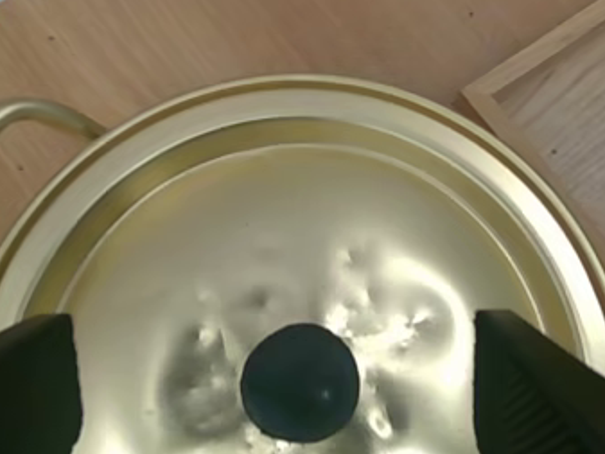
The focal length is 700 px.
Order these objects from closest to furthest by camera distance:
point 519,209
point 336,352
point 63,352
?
point 63,352 → point 336,352 → point 519,209

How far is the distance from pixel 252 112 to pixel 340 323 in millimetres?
63

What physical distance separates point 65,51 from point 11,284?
131 mm

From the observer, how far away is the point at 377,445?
0.563 ft

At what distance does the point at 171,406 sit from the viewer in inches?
6.98

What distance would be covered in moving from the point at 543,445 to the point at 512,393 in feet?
0.038

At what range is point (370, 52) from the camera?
276 mm

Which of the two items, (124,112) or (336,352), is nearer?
(336,352)

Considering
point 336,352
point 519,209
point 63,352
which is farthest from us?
point 519,209

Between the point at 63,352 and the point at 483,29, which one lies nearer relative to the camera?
the point at 63,352

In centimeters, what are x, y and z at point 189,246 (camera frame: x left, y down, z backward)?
(3.0, 0.5, -19.0)

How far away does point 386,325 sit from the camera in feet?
0.589

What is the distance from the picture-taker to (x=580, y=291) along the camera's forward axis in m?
0.181

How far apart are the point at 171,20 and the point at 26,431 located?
0.702ft

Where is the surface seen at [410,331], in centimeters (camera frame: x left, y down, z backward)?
(-2.8, 2.6, -18.0)

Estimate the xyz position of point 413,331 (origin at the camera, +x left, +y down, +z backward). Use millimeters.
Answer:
(-29, 26, -180)

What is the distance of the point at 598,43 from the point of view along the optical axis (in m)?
0.263

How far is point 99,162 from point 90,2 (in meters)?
0.125

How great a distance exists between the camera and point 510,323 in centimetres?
10.5

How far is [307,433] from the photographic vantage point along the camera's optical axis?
15.1 cm

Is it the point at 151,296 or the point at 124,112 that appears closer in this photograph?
the point at 151,296

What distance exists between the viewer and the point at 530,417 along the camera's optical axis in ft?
0.290

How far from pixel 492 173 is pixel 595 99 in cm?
9.8
